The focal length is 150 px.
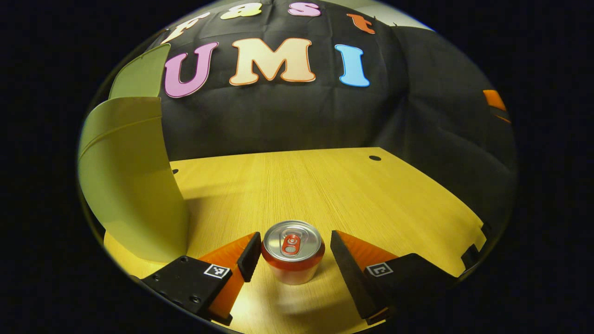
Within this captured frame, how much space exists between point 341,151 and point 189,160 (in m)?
0.722

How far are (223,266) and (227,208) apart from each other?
260mm

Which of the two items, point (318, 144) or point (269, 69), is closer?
point (269, 69)

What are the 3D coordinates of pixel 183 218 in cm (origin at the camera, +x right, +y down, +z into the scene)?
(-23.5, 11.6, 22.6)

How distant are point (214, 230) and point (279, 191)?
19.3 centimetres

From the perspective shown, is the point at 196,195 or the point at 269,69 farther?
the point at 269,69

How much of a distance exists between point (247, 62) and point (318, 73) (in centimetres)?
30.0

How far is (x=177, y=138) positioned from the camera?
0.537m

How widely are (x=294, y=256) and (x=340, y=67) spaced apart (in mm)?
738

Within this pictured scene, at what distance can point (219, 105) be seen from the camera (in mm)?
505

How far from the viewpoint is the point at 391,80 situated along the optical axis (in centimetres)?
51.1

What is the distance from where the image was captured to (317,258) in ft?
0.361

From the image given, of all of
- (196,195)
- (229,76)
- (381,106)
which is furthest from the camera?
(381,106)

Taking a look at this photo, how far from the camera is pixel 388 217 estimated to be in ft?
0.886

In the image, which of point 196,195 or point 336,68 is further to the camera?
point 336,68

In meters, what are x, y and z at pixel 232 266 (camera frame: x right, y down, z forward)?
(-0.045, 0.077, 0.076)

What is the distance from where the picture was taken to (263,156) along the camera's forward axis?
0.596 meters

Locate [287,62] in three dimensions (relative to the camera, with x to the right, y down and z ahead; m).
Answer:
(-0.040, -0.496, 0.458)

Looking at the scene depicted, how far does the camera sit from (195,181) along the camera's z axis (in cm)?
41.2

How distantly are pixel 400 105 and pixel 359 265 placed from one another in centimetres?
82.7

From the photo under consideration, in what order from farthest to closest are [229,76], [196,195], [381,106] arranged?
[381,106] > [229,76] > [196,195]

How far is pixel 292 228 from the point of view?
129 mm

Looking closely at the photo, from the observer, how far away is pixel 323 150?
2.128 ft
